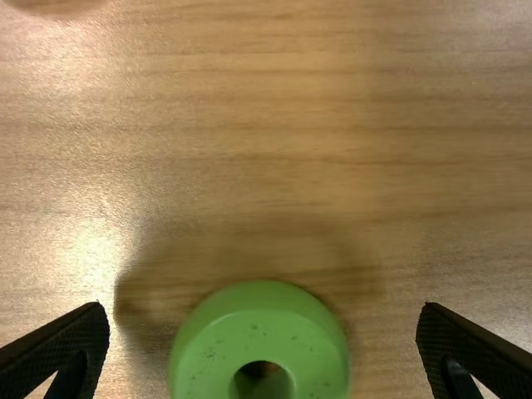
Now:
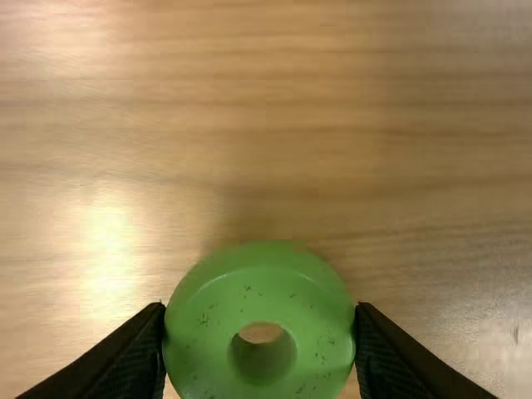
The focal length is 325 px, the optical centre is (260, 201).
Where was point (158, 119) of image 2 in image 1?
[70, 145]
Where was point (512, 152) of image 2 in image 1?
[466, 183]
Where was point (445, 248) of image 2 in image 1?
[395, 290]
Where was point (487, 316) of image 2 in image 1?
hidden
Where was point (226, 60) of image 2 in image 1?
[145, 81]
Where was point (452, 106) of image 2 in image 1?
[398, 133]
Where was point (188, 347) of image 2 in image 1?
moved
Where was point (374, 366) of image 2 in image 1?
on the gripper
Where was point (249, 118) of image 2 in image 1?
[171, 145]
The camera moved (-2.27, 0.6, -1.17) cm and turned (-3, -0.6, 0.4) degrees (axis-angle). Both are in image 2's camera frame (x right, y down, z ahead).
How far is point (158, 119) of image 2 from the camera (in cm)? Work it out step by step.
Same point in image 1: (70, 145)
Lens distortion: small
With the camera's turn undone = (70, 145) rotated by (3, 0.6, -0.4) degrees = (72, 129)
Disparity in x = 72 - 158 = -86 px
Pixels from centre = 72 - 260 = -188 px
Depth = (focal length × move right - pixels from centre × move ahead) / disparity = (325 × (-2.27) - (-188) × (-1.17)) / (-86) = (-737.75 - 219.96) / (-86) = -957.71 / (-86) = 11.1 cm
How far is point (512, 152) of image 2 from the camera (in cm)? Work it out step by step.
Same point in image 1: (466, 183)
Lens distortion: small
With the camera's turn undone = (466, 183) rotated by (3, 0.6, -0.4) degrees = (472, 164)
Disparity in x = 472 - 512 = -40 px
Pixels from centre = 472 - 260 = 212 px
Depth = (focal length × move right - pixels from centre × move ahead) / disparity = (325 × (-2.27) - 212 × (-1.17)) / (-40) = (-737.75 - (-248.04)) / (-40) = -489.71 / (-40) = 12.2 cm
